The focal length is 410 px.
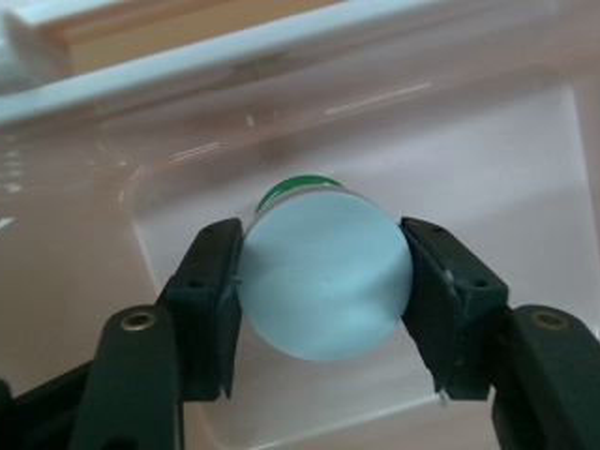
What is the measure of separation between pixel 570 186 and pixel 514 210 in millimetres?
28

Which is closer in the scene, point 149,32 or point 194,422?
point 149,32

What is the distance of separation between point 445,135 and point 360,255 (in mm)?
116

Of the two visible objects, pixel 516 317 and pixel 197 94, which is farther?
pixel 197 94

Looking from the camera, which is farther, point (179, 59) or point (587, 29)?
point (587, 29)

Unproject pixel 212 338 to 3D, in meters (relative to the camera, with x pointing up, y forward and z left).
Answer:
(-0.021, 0.073, 0.016)

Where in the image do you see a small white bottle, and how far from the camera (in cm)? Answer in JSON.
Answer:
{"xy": [325, 282], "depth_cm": 8.9}

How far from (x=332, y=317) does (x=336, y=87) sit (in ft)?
0.369

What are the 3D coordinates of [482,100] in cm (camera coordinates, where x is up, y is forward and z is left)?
(5.5, 18.1, -8.0)

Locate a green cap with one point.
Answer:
(295, 184)

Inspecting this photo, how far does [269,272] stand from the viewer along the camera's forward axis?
8.8cm

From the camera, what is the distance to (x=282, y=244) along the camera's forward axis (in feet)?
0.287

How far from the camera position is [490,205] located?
190 mm

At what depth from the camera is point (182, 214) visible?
176 millimetres

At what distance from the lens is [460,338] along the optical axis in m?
0.074

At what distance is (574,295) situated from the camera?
20.2 cm

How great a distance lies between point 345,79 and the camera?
170mm

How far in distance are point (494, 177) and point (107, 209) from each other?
0.172 meters

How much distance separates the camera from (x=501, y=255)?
0.641ft
